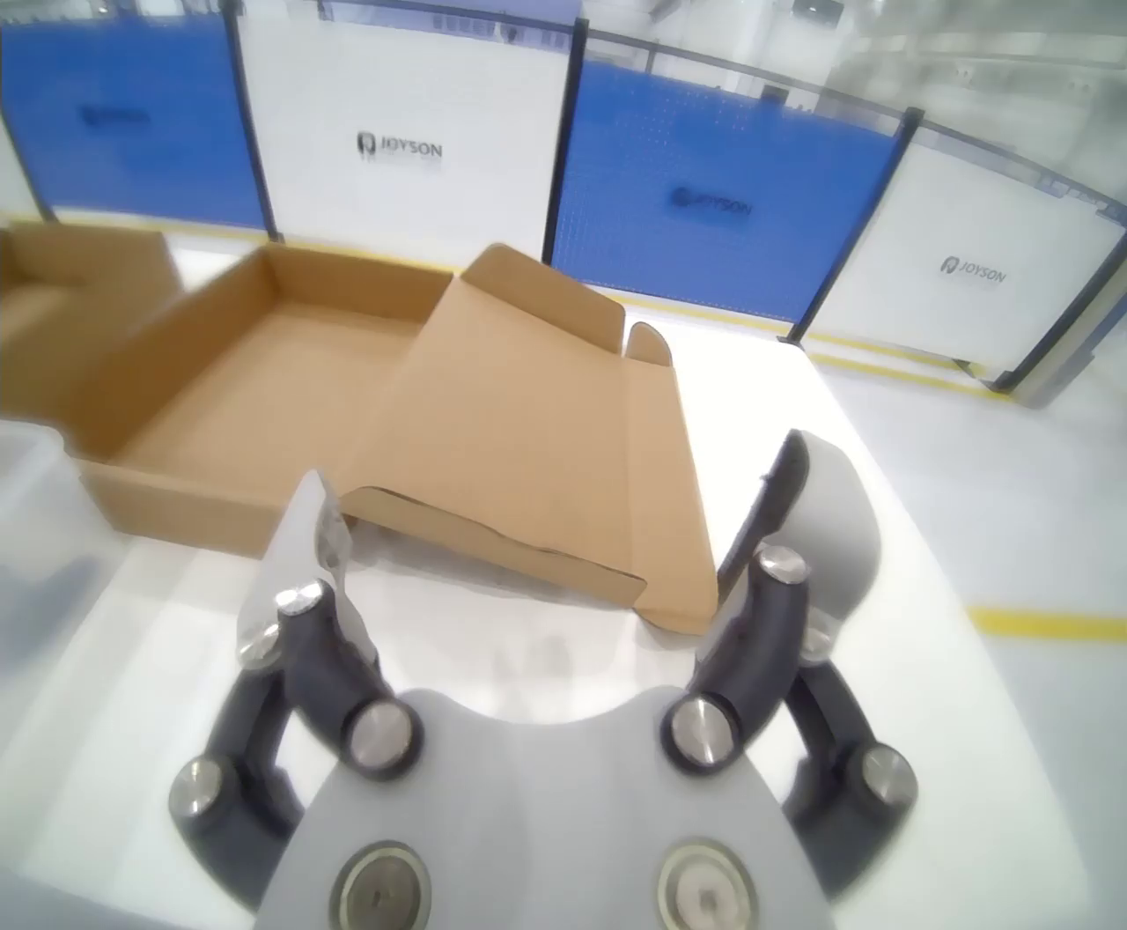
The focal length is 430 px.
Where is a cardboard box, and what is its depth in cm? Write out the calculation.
Pixel: (479, 415)
Edge pixels: (110, 354), (690, 455)
Size in pixels = sqrt((690 - 110)^2 + (455 - 354)^2) = 589 px
Real size: about 48.6 cm
Depth = focal length * real size / size in pixels = 430 * 48.6 / 589 = 35.5 cm
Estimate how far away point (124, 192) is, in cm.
208.9
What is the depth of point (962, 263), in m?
2.145
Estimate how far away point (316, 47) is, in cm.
167.4
